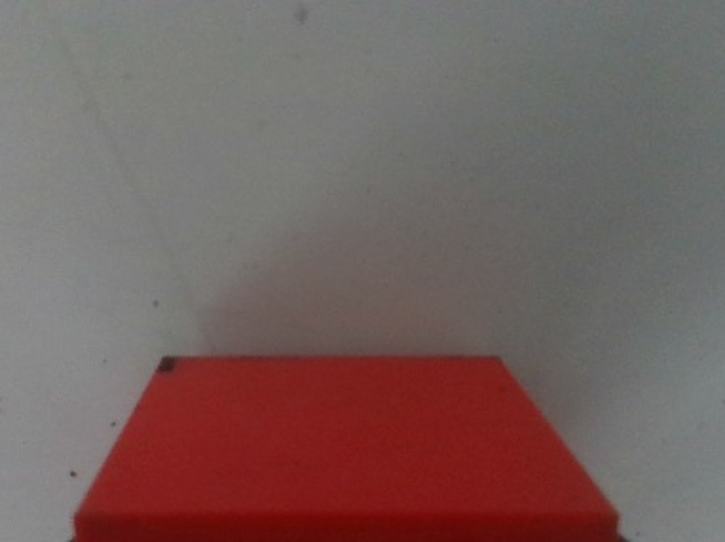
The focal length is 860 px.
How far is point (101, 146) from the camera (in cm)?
12.7
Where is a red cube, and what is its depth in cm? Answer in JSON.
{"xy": [348, 514], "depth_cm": 8.9}
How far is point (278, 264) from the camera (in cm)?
13.2
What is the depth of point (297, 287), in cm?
13.3
